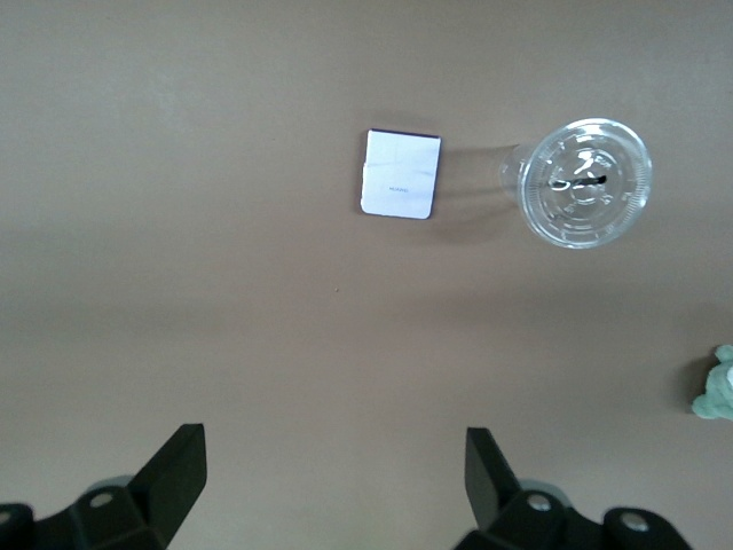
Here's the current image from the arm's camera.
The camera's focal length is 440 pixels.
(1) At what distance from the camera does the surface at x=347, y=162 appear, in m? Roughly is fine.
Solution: 0.47 metres
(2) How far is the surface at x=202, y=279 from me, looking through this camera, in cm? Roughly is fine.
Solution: 51 centimetres
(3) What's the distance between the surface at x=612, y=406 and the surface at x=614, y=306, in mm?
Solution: 135 millimetres
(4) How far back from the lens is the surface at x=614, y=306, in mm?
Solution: 515 millimetres
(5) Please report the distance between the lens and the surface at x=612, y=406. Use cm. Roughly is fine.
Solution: 55 centimetres
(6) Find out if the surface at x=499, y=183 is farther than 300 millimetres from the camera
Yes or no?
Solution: yes
